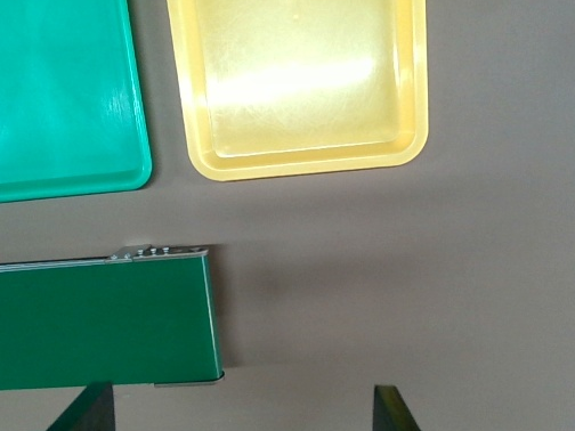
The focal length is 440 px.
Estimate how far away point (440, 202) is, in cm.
52.1
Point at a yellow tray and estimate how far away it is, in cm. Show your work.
Position in the image: (297, 68)
Opposite edges: (177, 71), (427, 65)
Span in pixels = √((427 − 177)² + (71 − 65)²) = 250 px
Real span ≈ 26.7 cm
Distance = focal length × real span ÷ span in pixels = 440 × 26.7 ÷ 250 = 47.0 cm
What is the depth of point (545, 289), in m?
0.539
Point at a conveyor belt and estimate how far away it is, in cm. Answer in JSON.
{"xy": [57, 323], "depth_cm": 50.8}
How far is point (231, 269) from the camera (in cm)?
55.5
